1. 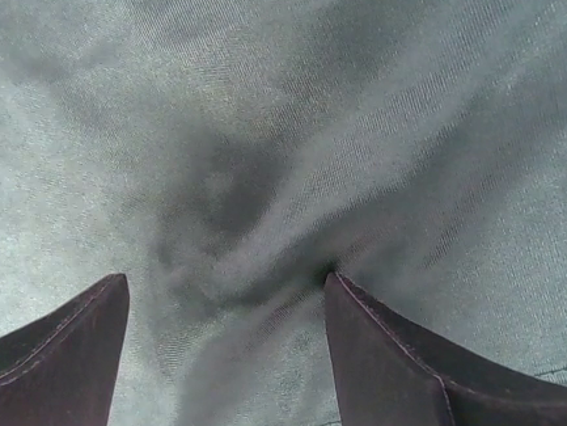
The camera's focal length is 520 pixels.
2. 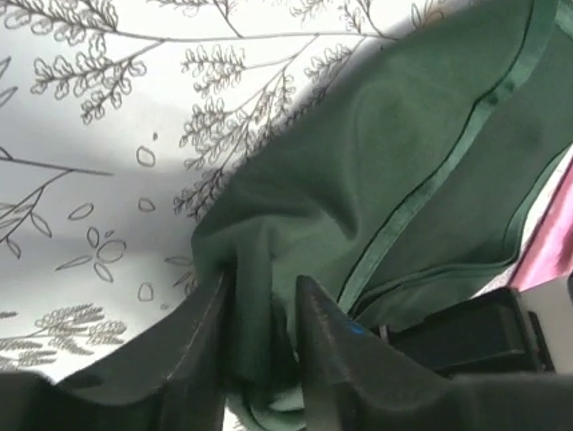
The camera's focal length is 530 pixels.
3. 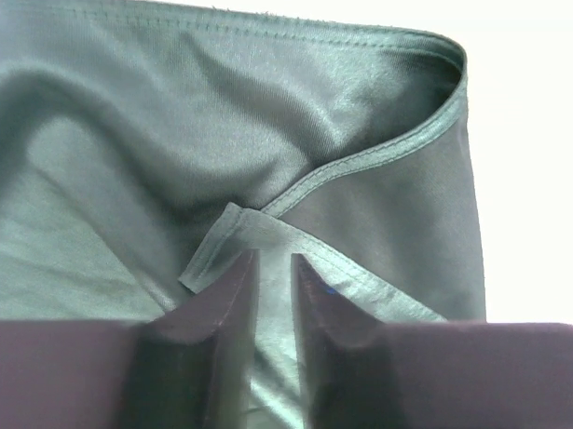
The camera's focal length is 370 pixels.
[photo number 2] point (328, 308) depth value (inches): 4
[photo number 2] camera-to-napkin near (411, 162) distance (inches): 8
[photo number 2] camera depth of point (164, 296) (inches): 7
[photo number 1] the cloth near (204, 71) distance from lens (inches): 6
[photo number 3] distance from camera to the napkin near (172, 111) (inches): 5
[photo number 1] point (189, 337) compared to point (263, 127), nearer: point (263, 127)
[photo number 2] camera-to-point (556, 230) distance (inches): 18
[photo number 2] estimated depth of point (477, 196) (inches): 11
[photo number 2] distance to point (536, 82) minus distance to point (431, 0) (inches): 3
